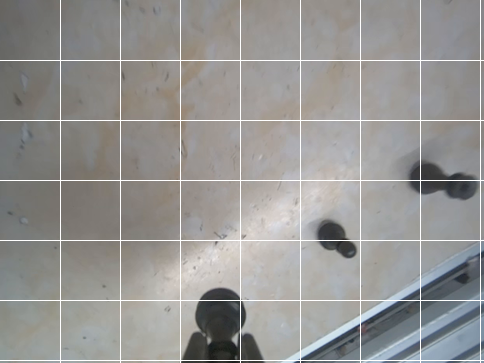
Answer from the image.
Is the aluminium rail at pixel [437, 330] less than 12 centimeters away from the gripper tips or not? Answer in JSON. {"value": false}
